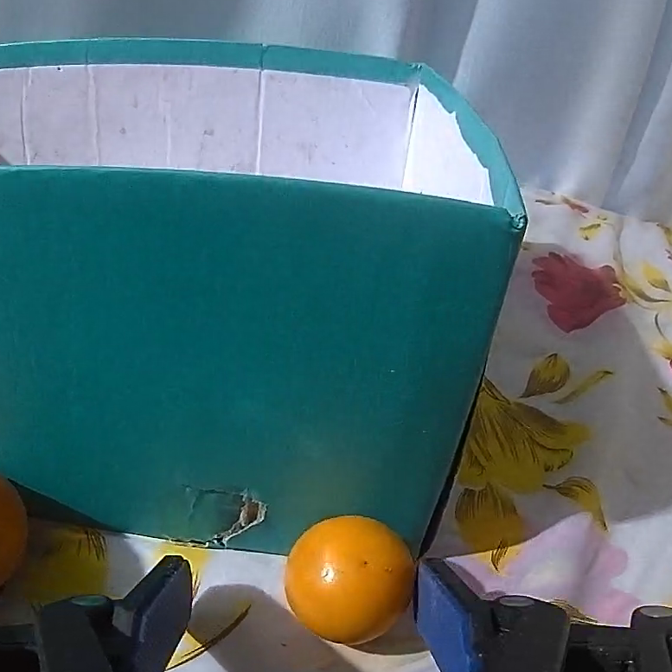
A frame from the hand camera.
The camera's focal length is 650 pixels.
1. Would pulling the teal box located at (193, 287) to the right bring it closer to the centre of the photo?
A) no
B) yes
B)
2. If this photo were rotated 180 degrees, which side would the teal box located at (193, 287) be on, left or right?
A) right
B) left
A)
